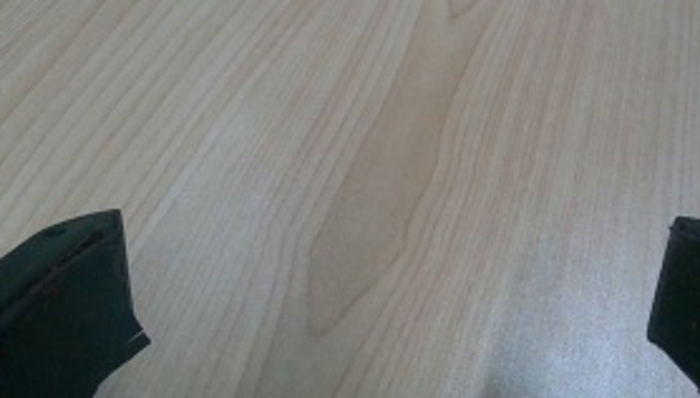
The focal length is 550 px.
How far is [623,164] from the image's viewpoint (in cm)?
16.0

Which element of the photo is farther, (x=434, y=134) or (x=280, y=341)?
(x=434, y=134)

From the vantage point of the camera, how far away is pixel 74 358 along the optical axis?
70mm

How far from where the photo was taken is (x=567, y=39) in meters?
0.193

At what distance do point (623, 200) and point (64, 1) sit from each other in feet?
0.668

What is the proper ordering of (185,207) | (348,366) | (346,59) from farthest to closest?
(346,59) > (185,207) > (348,366)

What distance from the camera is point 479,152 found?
16.3 centimetres

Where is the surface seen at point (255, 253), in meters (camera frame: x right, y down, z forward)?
(-0.025, 0.014, 0.142)

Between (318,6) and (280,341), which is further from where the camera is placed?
(318,6)

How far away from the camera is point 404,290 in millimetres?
136

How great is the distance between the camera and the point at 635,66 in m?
0.185

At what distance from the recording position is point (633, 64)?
0.186m

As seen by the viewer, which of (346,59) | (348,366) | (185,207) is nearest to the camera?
(348,366)

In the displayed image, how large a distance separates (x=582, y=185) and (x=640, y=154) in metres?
0.023

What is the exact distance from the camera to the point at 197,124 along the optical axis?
16.8 centimetres

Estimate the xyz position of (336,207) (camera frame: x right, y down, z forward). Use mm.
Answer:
(-4, 3, 151)

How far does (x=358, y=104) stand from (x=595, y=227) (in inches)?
3.07

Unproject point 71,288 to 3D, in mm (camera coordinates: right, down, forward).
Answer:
(-36, 12, 70)

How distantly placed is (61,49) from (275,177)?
0.315 feet

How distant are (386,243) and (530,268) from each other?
3.7cm

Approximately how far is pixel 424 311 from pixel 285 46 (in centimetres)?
10.5

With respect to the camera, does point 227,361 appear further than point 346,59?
No

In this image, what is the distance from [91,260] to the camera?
7.3 cm
